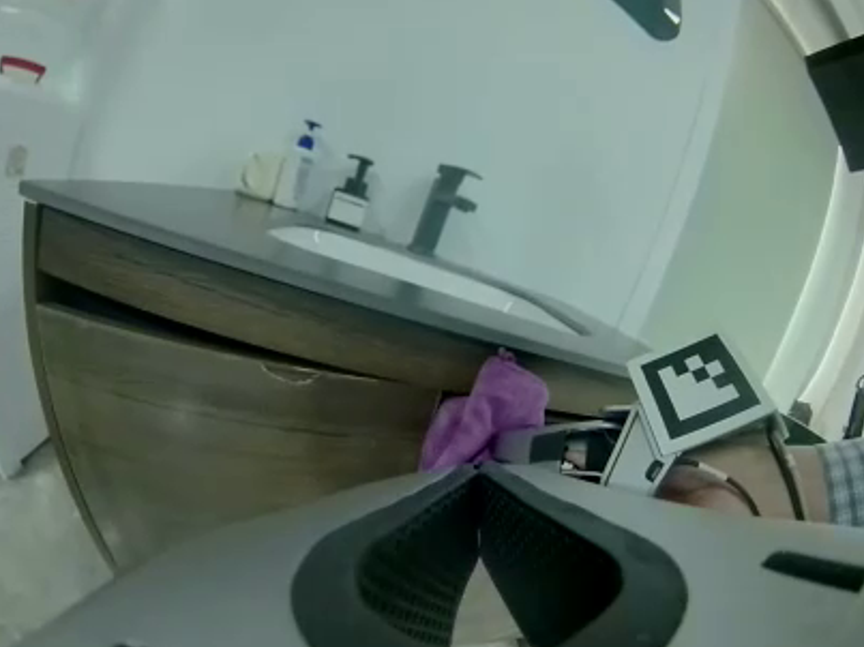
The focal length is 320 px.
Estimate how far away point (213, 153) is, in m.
0.530
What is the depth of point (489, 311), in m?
0.320
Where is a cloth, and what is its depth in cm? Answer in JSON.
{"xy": [485, 412], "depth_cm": 23.6}
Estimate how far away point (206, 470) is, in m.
0.229
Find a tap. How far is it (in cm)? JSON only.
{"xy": [444, 206], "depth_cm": 61.0}
